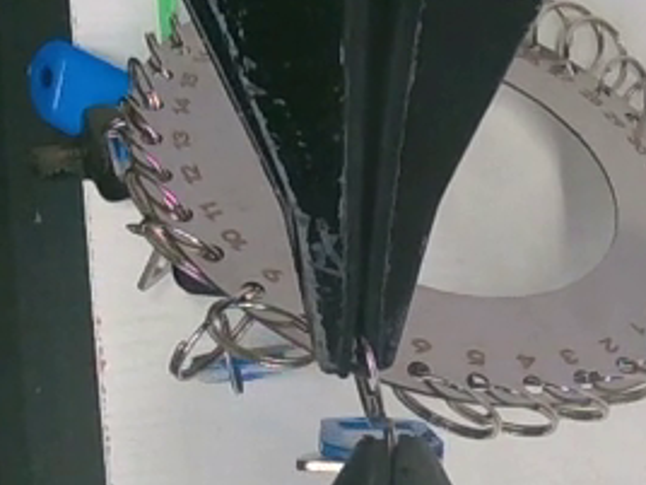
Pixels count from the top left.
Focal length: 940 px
### Find the depth of the spot at pixel column 61, row 276. Reply in plain English.
255 millimetres, roughly.

### Could you check which is nearer to the camera, the spot at pixel column 314, row 8 or the spot at pixel column 150, row 382? Reply in plain English.
Pretty sure it's the spot at pixel column 314, row 8.

### Which one is more distant from the lens: the spot at pixel column 227, row 447 or the spot at pixel column 225, row 247? Reply in plain English.
The spot at pixel column 227, row 447 is deeper.

### In this picture, how far from the camera is the spot at pixel column 632, row 334? Reply in plain English.
Roughly 182 millimetres.

